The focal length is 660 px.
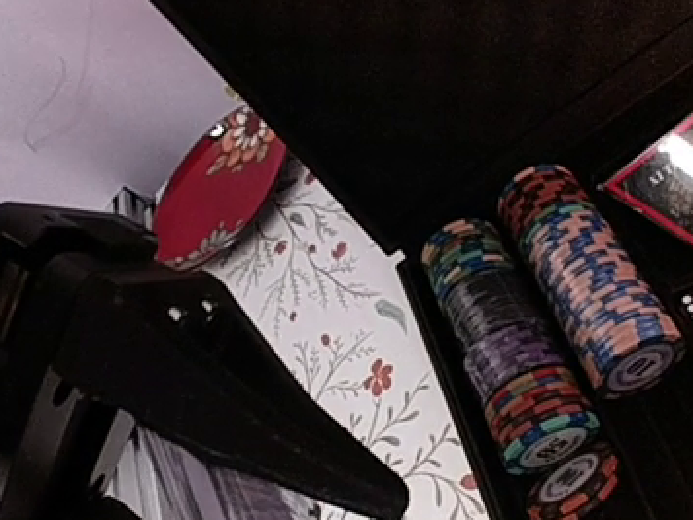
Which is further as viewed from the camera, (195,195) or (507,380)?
(195,195)

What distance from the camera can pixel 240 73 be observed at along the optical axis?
286 mm

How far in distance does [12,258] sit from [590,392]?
0.203 metres

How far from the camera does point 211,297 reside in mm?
156

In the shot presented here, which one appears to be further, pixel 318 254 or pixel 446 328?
pixel 318 254

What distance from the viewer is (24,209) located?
0.125 m

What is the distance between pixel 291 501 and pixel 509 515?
0.136 metres

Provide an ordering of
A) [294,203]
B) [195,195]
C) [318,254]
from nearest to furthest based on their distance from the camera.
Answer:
[318,254]
[294,203]
[195,195]

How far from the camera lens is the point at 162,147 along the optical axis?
2.174 ft

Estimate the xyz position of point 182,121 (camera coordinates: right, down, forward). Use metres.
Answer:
(-0.166, -0.141, 0.650)

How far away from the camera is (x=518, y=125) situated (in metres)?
0.303

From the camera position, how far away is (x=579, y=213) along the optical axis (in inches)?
10.26

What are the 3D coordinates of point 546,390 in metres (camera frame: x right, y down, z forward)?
(0.072, 0.047, 0.230)

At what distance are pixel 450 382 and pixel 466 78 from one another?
13.7cm

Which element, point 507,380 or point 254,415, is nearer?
point 254,415

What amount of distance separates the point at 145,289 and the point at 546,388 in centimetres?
15.8

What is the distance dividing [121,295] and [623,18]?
0.869ft

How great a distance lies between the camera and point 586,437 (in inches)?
9.12

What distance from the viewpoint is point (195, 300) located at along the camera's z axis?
0.146m

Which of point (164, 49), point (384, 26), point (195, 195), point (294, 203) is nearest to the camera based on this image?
point (384, 26)

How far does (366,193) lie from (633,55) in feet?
0.475

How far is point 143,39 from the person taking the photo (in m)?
0.585

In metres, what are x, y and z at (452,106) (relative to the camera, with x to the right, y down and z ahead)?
(0.048, -0.071, 0.299)
